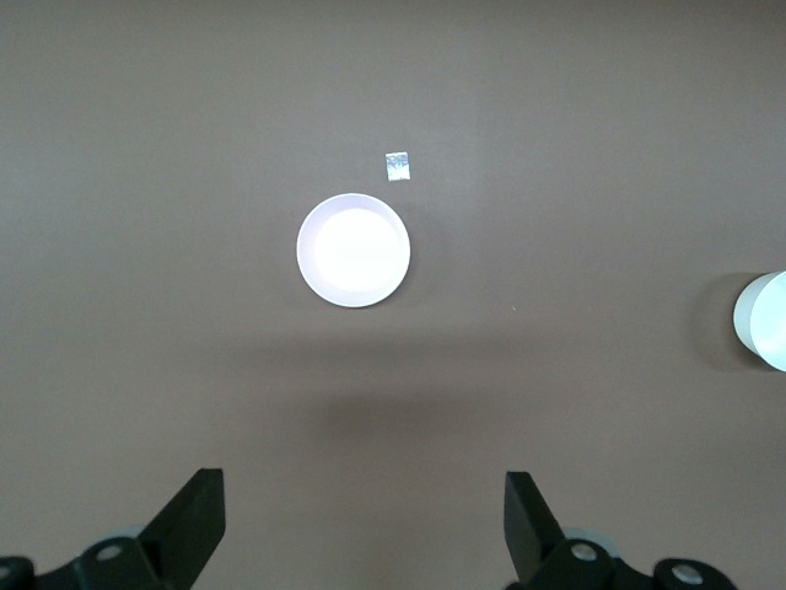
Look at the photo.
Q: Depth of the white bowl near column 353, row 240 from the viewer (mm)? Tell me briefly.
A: Estimated at 541 mm.
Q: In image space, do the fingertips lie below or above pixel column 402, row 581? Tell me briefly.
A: The fingertips appear above pixel column 402, row 581 in the picture.
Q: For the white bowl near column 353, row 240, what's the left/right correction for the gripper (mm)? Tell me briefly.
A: 40 mm left or so.
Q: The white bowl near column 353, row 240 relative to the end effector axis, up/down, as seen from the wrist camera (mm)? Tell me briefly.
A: A correction of 97 mm up.
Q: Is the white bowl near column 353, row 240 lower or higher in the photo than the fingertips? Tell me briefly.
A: The white bowl near column 353, row 240 is higher in the photo.
